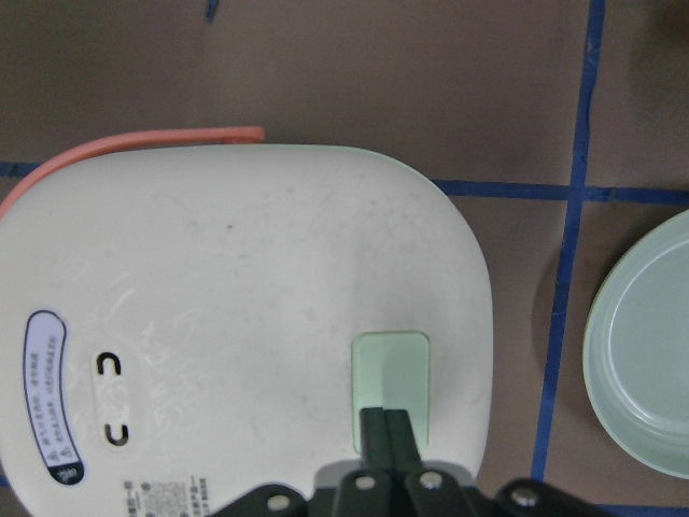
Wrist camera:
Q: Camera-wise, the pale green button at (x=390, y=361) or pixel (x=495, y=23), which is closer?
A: pale green button at (x=390, y=361)
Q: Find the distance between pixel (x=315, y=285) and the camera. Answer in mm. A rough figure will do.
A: 162
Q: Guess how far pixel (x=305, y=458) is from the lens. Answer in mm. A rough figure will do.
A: 172
